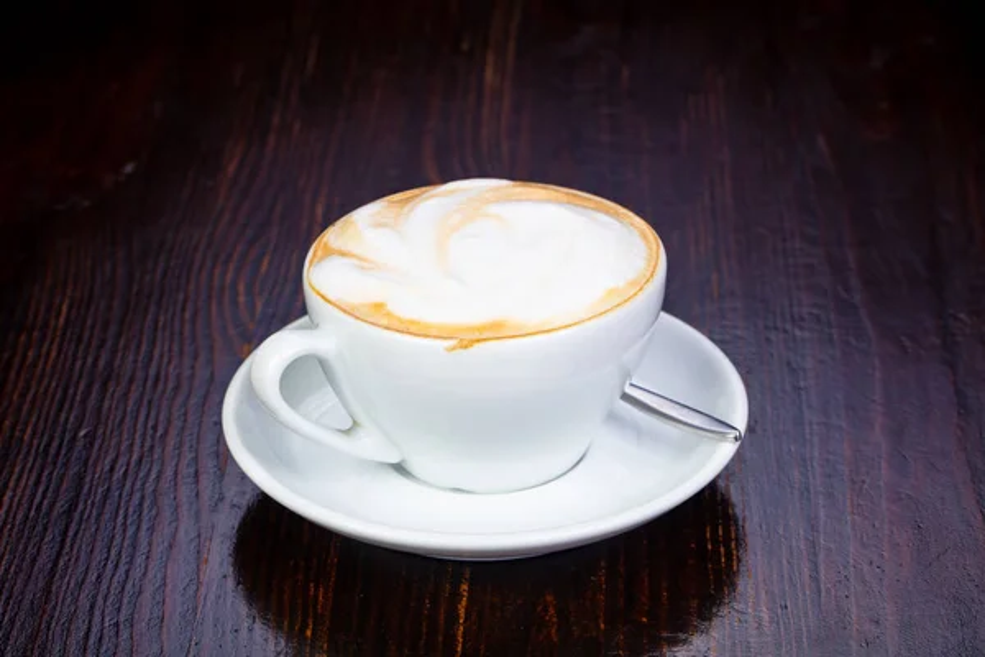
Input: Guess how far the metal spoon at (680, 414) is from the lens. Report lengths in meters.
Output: 0.535 m
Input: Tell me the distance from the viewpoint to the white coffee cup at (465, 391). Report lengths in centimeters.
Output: 49.7 cm
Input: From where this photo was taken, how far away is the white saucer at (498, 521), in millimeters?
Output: 521 mm
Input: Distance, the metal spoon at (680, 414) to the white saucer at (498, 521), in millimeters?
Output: 62 mm
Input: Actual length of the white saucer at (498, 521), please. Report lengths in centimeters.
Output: 13.7 cm
